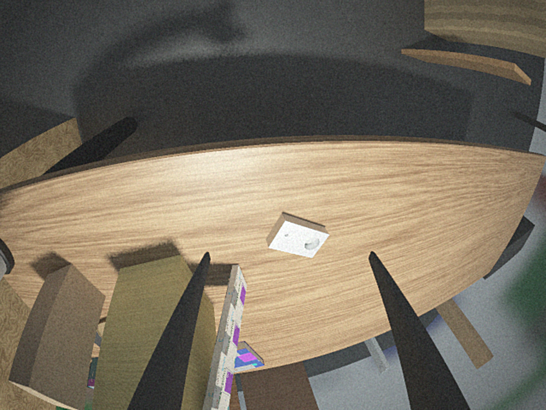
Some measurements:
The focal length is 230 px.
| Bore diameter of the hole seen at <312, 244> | 2.2cm |
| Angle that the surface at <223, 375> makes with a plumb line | 16 deg |
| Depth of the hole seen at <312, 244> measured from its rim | 1.2cm |
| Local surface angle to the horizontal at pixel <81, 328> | 90 deg |
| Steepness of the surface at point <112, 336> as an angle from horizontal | 90 deg |
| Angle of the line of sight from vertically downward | 35 deg |
